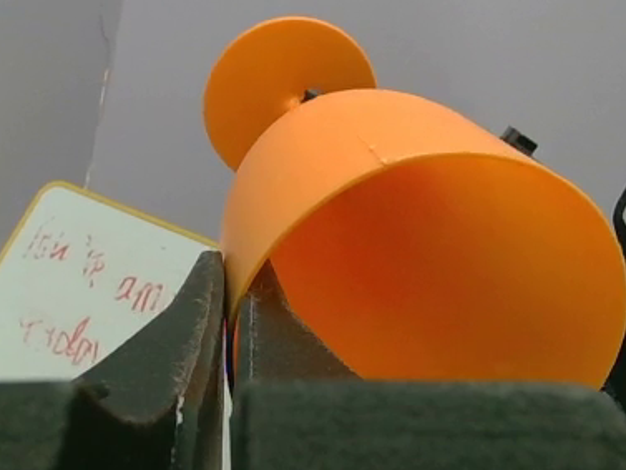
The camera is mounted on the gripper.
### Which is nearer to us in this shot, point <321, 127> or point <306, 42>?
point <321, 127>

### Which object has the greater depth, point <598, 379> or point <186, 52>?
point <186, 52>

### How much is the distance from point <321, 127> to point <598, 171>, in centimetres? A rough figure will do.
61 centimetres

### Check if point <598, 171> is closer to camera than point <24, 465>. True or false?
false

